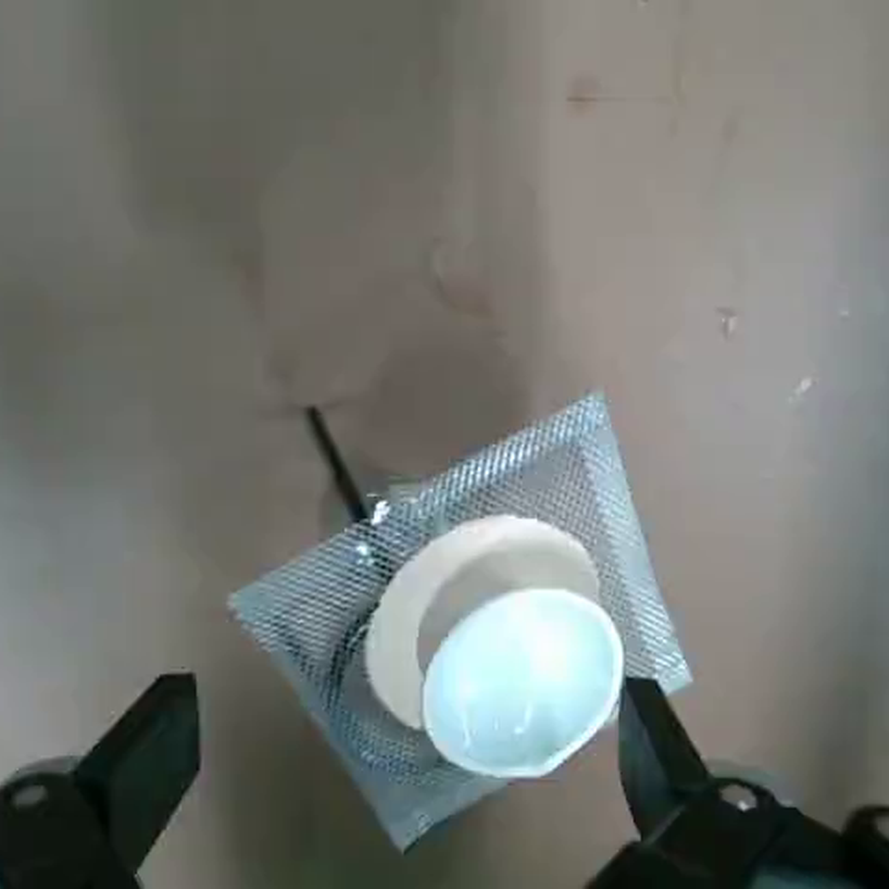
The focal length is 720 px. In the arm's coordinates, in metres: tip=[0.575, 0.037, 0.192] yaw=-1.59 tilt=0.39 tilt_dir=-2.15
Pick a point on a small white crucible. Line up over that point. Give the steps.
Small white crucible: pixel (519, 675)
Where the gripper would land: (353, 557)
Gap right in the image ~ 0.044 m
Gap up in the image ~ -0.035 m
Image right, in the arm's axes = (cos(yaw), sin(yaw)) = (cos(-1.59), sin(-1.59)) = (-0.019, -1.000)
Image up, in the arm's axes = (-sin(yaw), cos(yaw)) = (1.000, -0.019)
Move = gap right * image right + gap up * image up = 0.044 * (-0.019, -1.000) + (-0.035) * (1.000, -0.019) = (-0.036, -0.043) m
Target = tip + move = (0.575, 0.037) + (-0.036, -0.043) = (0.539, -0.006) m
Length of the move = sqrt((-0.036)**2 + (-0.043)**2) = 0.056 m
Lined up already (within 0.02 m)? 0.056 >= 0.02, so no
